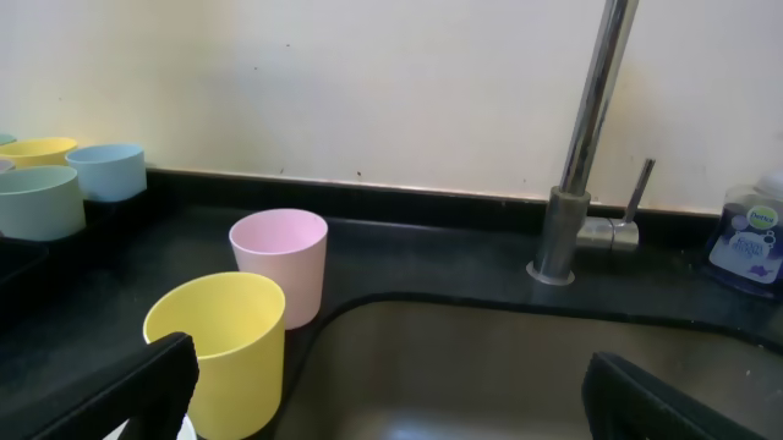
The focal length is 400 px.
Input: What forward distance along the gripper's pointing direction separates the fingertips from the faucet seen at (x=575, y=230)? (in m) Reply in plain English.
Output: To be level with the faucet seen at (x=575, y=230), the gripper must still advance 0.268 m.
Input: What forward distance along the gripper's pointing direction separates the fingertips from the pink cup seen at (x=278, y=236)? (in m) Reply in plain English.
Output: To be level with the pink cup seen at (x=278, y=236), the gripper must still advance 0.228 m.
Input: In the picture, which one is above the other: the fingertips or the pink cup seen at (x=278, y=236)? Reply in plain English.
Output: In the picture, the pink cup seen at (x=278, y=236) is above the fingertips.
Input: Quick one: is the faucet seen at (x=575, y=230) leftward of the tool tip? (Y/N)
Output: N
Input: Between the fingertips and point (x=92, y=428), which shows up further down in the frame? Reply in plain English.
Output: In the frame, point (x=92, y=428) appears further down.
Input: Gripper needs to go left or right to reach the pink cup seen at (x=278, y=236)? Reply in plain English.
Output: Aligning the TCP with the pink cup seen at (x=278, y=236) requires a shift to the left.
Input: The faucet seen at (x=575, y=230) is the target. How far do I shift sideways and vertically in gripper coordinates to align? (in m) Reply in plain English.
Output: Aligning the claw with the faucet seen at (x=575, y=230) in the gripper frame takes 0.173 m right and 0.111 m down.
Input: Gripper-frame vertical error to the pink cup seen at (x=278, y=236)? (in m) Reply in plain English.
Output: The gripper's vertical error to the pink cup seen at (x=278, y=236), expressed in its own frame, is 0.097 m down.
